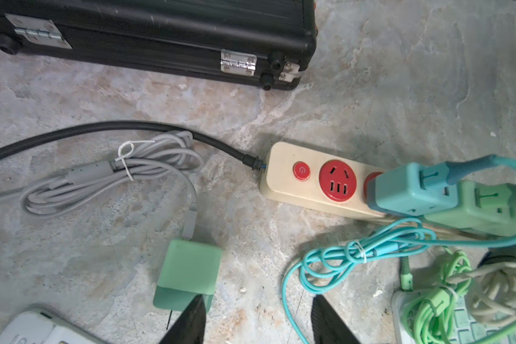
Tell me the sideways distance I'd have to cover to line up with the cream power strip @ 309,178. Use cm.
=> 4.7 centimetres right
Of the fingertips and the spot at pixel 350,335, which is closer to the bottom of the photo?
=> the spot at pixel 350,335
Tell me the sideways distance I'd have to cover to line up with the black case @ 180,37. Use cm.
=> 6.5 centimetres left
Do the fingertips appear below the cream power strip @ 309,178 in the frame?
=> yes
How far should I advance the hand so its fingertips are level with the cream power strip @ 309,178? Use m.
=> approximately 0.108 metres
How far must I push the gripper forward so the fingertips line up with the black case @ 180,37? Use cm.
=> approximately 14.4 centimetres
